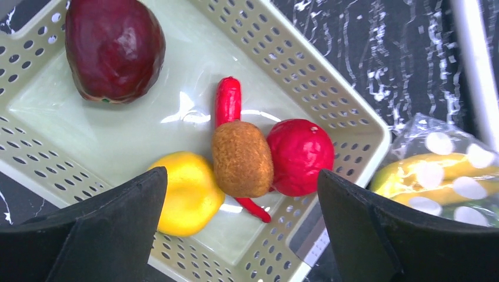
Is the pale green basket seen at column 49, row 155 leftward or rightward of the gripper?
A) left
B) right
A
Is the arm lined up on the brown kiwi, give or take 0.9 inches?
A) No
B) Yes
A
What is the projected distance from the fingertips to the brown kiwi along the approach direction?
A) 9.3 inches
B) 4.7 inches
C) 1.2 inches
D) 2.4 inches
C
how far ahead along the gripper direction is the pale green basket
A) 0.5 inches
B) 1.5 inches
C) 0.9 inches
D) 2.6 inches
B
